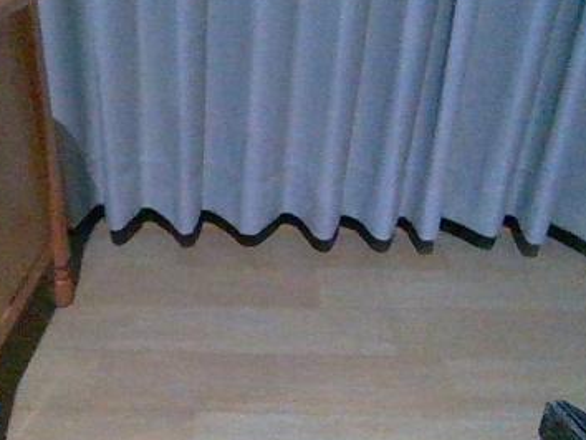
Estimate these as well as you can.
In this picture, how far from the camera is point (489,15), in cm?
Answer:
It's roughly 106.8 cm from the lens.
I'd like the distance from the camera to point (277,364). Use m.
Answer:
That's 0.960 m.
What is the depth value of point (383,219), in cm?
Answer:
It's about 121.5 cm away.
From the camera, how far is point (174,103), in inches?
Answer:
It's 43.7 in away.
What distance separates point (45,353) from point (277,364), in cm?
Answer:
Approximately 34.8 cm.
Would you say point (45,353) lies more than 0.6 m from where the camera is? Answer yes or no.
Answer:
Yes
